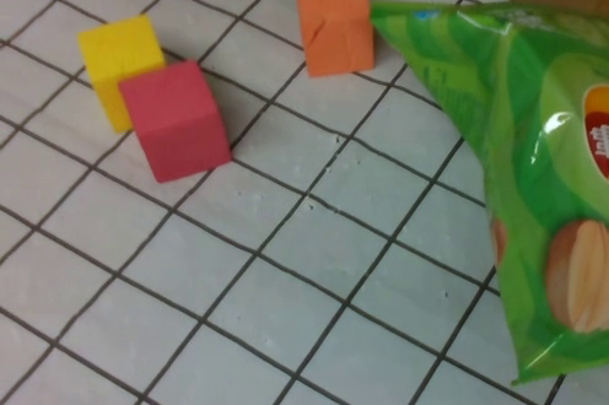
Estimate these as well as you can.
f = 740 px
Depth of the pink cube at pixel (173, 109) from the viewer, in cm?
32.5 cm
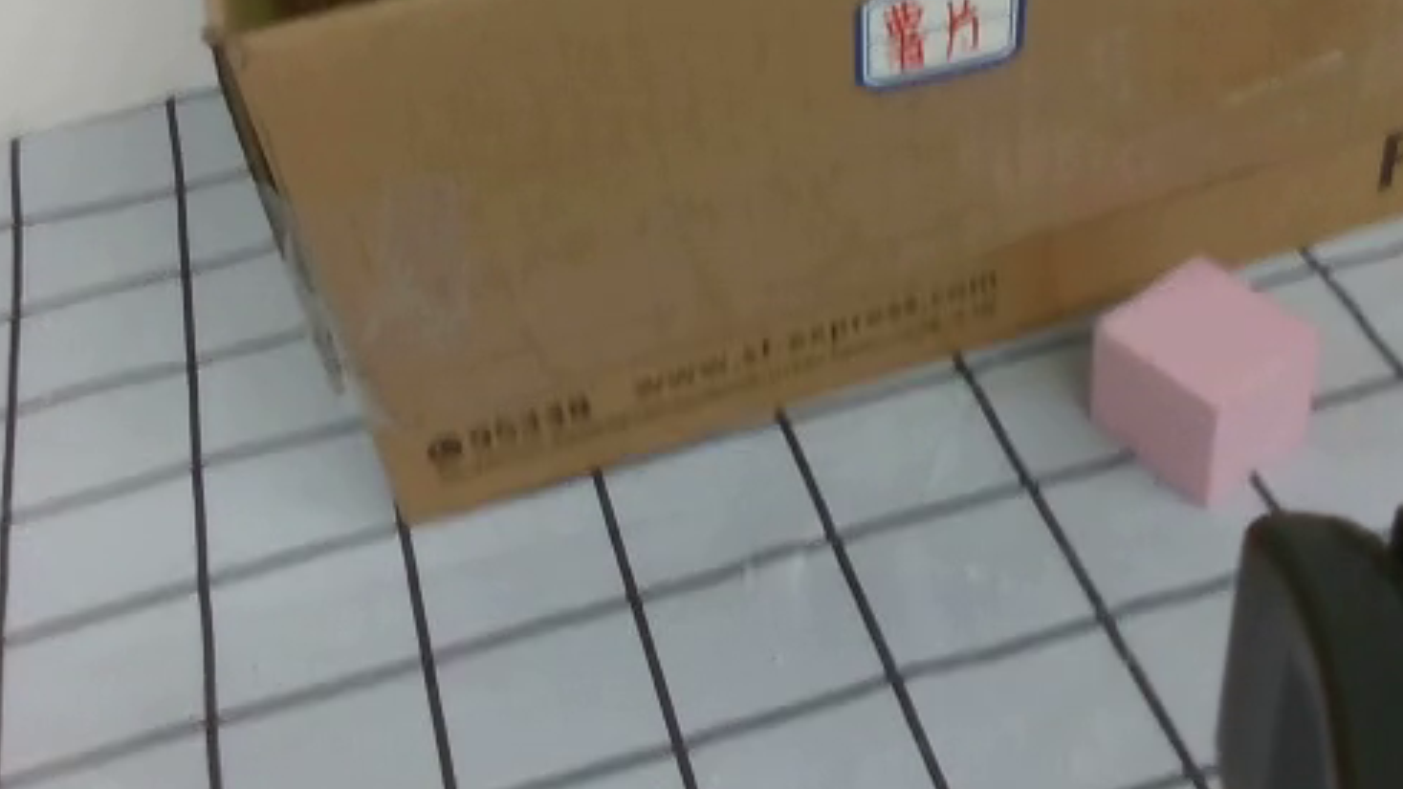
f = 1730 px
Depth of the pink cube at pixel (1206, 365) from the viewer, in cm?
38.3 cm
